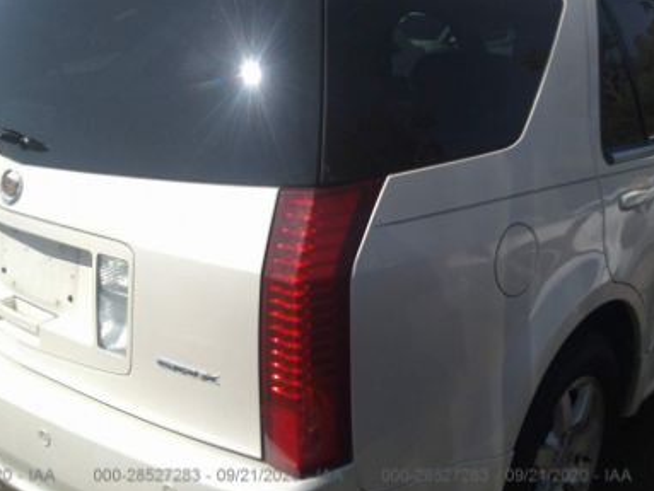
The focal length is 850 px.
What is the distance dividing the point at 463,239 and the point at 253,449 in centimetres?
65

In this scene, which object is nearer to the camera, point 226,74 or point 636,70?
point 226,74

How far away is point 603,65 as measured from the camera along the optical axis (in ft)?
8.34

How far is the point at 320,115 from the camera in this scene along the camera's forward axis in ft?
5.79

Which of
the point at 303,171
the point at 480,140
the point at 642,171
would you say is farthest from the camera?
the point at 642,171

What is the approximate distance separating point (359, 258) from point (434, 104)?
0.48 metres

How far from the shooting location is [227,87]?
6.09 ft

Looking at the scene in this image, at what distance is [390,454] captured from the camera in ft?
6.09

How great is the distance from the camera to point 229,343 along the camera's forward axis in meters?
1.76

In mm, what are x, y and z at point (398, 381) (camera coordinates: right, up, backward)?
(156, -295, -1825)

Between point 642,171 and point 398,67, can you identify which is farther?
point 642,171

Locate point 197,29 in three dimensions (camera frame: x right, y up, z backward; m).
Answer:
(-0.29, 0.49, -1.96)

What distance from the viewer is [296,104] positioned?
5.82ft

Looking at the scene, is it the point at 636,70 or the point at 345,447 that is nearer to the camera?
the point at 345,447

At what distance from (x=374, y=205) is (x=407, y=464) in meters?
0.60

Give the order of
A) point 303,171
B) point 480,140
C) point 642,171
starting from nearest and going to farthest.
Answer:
point 303,171
point 480,140
point 642,171

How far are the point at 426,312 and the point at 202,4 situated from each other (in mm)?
871

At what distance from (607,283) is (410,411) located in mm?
871

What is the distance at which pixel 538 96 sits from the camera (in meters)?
2.24

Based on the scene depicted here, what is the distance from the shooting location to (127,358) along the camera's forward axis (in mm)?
1936

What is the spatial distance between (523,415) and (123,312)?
103cm

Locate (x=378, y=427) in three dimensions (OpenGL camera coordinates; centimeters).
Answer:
(11, -39, -181)

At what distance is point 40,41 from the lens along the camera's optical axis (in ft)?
7.61
